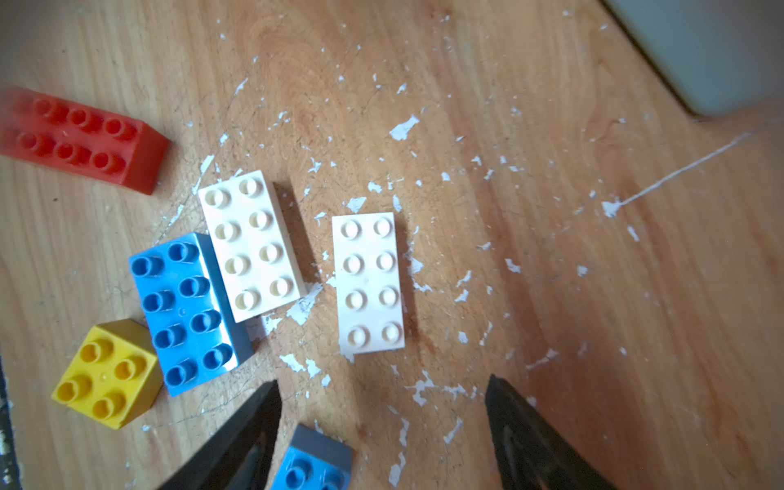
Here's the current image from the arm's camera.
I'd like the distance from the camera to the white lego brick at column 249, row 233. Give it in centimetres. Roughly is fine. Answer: 14 cm
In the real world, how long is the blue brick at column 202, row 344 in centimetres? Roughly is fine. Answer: 6 cm
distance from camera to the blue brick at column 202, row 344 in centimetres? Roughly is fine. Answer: 13 cm
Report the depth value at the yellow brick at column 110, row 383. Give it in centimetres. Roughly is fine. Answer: 12 cm
